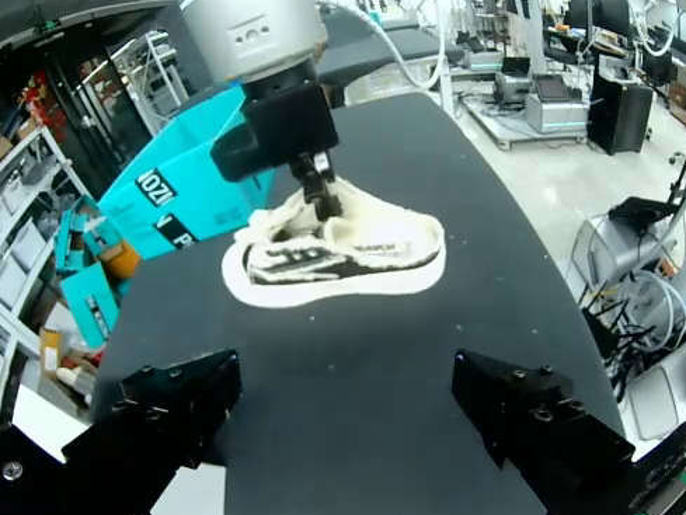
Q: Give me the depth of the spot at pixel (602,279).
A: about 72.1 centimetres
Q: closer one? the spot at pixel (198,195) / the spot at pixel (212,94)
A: the spot at pixel (198,195)
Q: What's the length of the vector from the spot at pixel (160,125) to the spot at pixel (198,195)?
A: about 407.8 centimetres
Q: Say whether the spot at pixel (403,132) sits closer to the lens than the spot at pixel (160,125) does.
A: yes
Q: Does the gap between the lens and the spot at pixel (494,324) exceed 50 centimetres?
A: no
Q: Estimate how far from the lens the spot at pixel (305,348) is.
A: about 29.7 centimetres
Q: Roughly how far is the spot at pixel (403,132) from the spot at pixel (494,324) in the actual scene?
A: about 42.4 centimetres
